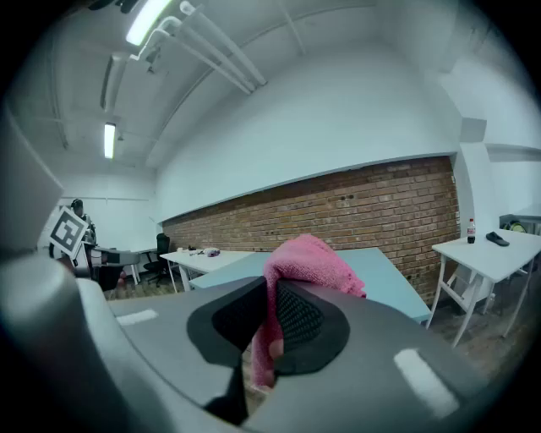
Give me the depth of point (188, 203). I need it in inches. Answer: 75.8 inches
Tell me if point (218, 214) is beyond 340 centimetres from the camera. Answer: no
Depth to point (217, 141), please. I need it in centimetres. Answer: 145.5 centimetres
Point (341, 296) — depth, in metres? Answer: 0.067 metres
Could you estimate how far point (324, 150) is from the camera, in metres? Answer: 0.850 metres
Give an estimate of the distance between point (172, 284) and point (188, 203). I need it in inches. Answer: 67.1 inches
